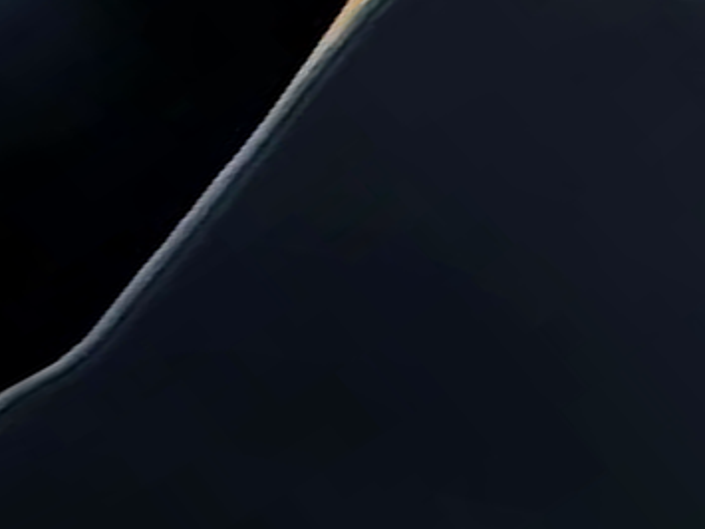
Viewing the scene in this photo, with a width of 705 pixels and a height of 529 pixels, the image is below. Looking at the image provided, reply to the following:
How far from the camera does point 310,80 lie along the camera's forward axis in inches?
37.75

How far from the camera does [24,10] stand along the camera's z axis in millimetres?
1133

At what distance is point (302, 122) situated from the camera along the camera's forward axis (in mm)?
919

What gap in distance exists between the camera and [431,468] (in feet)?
2.238

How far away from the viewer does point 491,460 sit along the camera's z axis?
26.85 inches

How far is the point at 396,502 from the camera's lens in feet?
2.226

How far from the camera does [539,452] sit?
0.687 metres

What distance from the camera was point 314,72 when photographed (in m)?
0.966

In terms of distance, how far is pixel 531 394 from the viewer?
0.698 meters

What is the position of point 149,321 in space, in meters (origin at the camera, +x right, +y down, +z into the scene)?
(-0.112, 0.031, 0.814)
